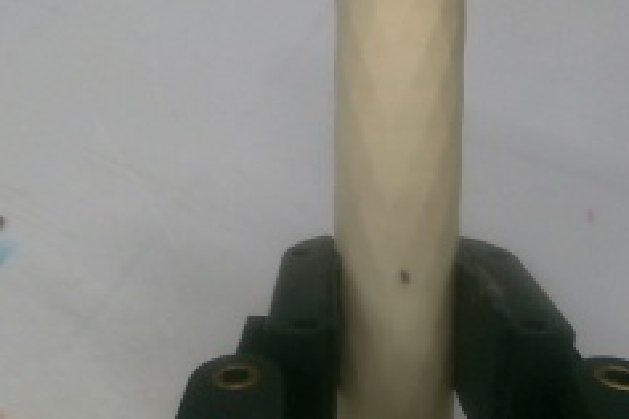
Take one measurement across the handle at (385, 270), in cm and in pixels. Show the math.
Physical size ≈ 1.8 cm
Opposite edges: (343, 270), (452, 270)
Apparent size = 452 − 343 = 109 px
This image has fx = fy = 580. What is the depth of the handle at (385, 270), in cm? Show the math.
Distance from the camera = focal length × physical size / apparent size = 580 × 1.8 / 109 = 9.6 cm
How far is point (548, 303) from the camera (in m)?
0.08
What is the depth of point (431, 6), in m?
0.09
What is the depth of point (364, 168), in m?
0.09
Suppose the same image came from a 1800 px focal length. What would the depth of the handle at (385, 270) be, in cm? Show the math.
Distance from the camera = focal length × physical size / apparent size = 1800 × 1.8 / 109 = 29.7 cm
